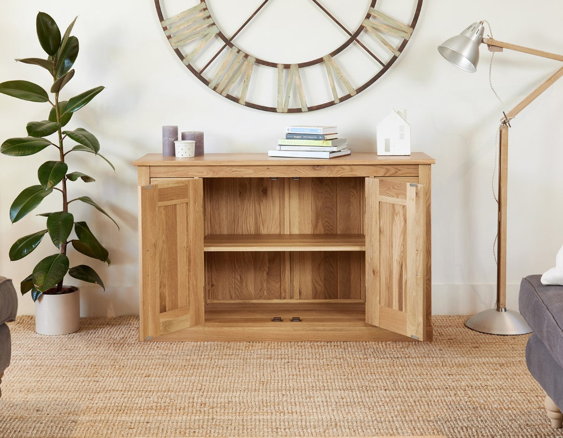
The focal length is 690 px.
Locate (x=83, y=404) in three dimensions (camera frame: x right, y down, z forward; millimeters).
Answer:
(-681, 639, 2356)

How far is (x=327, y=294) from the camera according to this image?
136 inches

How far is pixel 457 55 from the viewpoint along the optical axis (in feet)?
9.66

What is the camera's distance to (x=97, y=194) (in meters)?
3.44

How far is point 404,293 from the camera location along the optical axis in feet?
9.50

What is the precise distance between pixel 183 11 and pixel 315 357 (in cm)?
174

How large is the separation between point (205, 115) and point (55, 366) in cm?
138

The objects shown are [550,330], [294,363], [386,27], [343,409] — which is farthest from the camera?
[386,27]

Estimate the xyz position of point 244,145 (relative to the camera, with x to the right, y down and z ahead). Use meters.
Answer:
(-0.18, -0.36, 3.40)

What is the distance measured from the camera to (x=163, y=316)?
293cm

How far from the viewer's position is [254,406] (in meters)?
2.34

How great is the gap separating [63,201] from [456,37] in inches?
76.0

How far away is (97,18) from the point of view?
10.9ft

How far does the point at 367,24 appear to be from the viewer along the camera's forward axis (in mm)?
3289

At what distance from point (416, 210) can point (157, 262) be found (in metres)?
1.10

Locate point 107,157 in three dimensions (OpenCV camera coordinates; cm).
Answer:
(-86, -30, 341)

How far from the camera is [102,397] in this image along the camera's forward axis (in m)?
2.42

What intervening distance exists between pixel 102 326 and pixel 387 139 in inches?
63.0

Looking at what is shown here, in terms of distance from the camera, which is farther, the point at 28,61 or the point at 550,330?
the point at 28,61

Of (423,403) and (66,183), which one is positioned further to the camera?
(66,183)

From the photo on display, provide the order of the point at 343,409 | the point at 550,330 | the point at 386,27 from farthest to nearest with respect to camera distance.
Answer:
the point at 386,27, the point at 343,409, the point at 550,330

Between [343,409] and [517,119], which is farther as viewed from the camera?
[517,119]

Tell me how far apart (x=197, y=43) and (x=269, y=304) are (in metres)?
1.32
